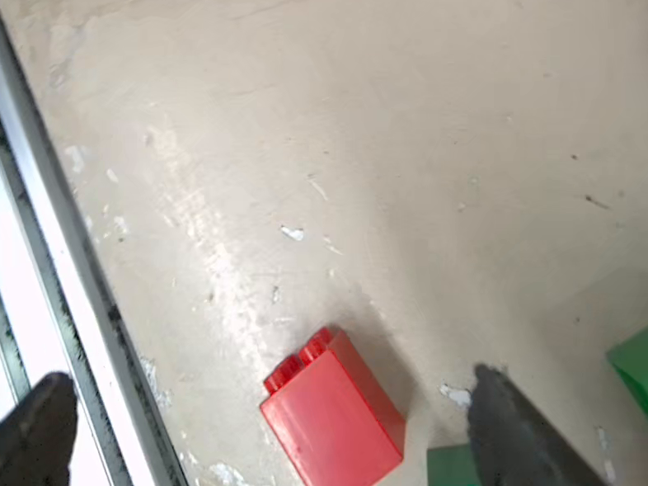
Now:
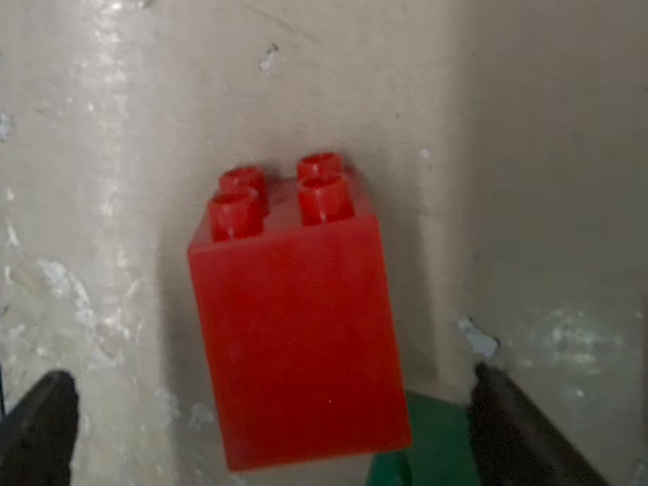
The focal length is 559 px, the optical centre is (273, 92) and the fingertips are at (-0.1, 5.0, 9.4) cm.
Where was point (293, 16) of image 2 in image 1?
[277, 268]
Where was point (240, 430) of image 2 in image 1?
out of view
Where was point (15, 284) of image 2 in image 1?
out of view
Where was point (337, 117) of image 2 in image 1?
[320, 306]
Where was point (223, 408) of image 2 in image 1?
out of view
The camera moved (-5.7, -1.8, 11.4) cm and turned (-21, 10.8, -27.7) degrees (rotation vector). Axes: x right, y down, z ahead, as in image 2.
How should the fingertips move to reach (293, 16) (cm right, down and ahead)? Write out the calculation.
Same point in image 1: (277, 268)
Lens distortion: small
With the camera's turn undone = (277, 268) rotated by (21, -10.8, 27.7) degrees = (142, 23)
Shift in x = 142 - 293 = -151 px
Pixels from centre = 142 - 273 = -131 px
Depth = (focal length * move right - pixels from centre * move ahead) / shift = (559 * (-5.7) - (-131) * 11.4) / (-151) = (-3186.3 - (-1493.4)) / (-151) = -1692.9 / (-151) = 11.2 cm
Right of the camera = (x - centre x) * depth / focal length = (293 - 273) * 11.2 / 559 = 0.4 cm
Down from the camera = (y - centre y) * depth / focal length = (16 - 92) * 11.2 / 559 = -1.5 cm
Offset = (right, down, depth) - fingertips = (0.4, -1.5, 11.2) - (-0.1, 5.0, 9.4) = (0.5, -6.5, 1.8) cm
Between the fingers? no
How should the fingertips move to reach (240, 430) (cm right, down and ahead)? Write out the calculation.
Same point in image 1: out of view, so can't triangulate
Estimated depth ~ 9.8 cm
Right of the camera ~ -0.6 cm
Down from the camera ~ 5.5 cm
Offset = (right, down, depth) - fingertips = (-0.6, 5.5, 9.8) - (-0.1, 5.0, 9.4) = (-0.5, 0.5, 0.4) cm
Between the fingers? yes
